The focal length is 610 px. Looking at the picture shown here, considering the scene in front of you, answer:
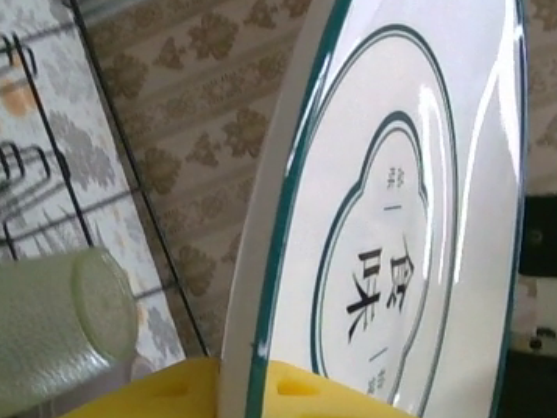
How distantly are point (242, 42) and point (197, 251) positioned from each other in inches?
11.08

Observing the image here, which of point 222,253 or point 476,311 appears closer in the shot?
point 476,311

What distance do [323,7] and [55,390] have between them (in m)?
0.26

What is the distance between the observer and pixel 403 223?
0.17 meters

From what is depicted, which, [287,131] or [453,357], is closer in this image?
[287,131]

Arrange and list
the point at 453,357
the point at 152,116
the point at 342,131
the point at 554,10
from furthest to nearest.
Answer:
1. the point at 152,116
2. the point at 554,10
3. the point at 453,357
4. the point at 342,131

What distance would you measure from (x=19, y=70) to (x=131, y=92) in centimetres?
24.8

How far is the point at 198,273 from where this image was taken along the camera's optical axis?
795 mm

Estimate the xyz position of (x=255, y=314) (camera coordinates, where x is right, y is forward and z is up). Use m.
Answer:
(-0.003, 0.068, -0.011)

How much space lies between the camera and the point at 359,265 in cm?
14.5

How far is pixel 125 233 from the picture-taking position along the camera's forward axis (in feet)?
2.28

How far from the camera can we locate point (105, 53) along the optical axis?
2.710 feet

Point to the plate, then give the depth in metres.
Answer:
(406, 183), 0.165 metres

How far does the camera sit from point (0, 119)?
0.52 metres

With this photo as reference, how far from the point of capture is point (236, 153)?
78.9cm

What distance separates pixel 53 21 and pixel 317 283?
68.3 cm

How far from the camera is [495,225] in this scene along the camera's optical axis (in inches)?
8.58

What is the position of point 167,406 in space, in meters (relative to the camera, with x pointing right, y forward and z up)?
(-0.014, 0.077, -0.025)
